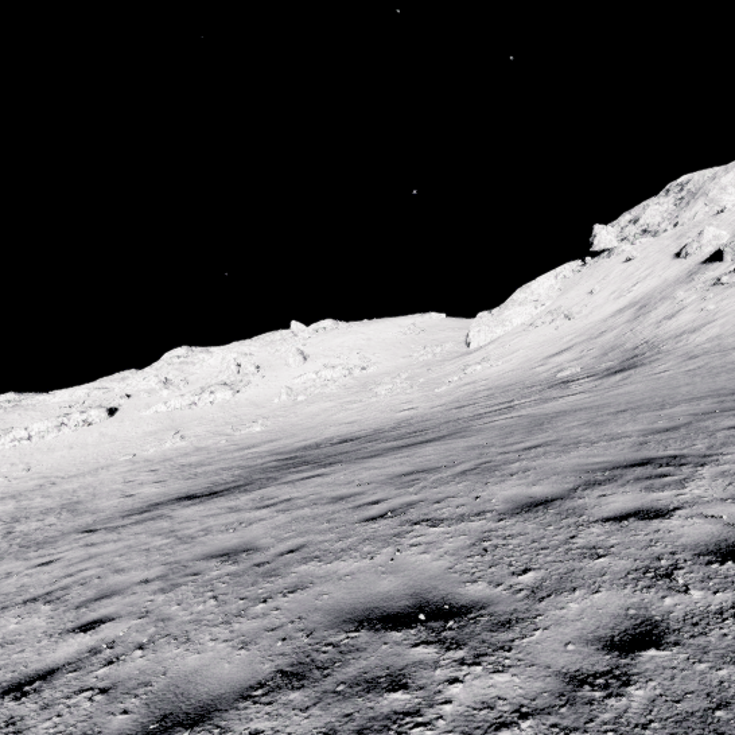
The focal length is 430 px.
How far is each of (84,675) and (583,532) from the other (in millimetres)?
4469

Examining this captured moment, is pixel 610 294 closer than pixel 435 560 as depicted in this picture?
No

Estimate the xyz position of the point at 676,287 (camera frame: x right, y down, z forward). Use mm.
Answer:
(21441, -5468, 31043)

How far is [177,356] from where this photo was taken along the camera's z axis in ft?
226

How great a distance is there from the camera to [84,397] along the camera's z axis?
199 feet

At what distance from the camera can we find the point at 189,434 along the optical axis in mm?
42509

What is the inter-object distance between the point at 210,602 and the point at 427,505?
10.1ft

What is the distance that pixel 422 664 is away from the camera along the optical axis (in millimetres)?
2495

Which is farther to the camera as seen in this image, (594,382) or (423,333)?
(423,333)

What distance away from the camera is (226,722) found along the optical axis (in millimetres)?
2355

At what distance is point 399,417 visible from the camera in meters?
28.7

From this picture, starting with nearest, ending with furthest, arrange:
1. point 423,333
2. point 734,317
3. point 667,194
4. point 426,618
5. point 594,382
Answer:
point 426,618 → point 594,382 → point 734,317 → point 667,194 → point 423,333

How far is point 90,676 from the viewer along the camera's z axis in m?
3.35

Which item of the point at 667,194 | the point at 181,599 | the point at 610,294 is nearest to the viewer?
the point at 181,599

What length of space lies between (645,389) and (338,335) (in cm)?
5141

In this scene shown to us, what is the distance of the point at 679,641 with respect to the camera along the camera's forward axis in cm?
221

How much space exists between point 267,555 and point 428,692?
3821 mm

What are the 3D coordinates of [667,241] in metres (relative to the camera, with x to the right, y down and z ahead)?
(27.04, -11.26, 40.53)

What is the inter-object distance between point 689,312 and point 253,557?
2910 cm

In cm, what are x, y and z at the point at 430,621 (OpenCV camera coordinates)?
(43, 179, 297)

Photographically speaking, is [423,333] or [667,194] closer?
[667,194]

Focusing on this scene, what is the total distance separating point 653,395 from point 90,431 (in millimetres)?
53560

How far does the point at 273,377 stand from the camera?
5480 centimetres
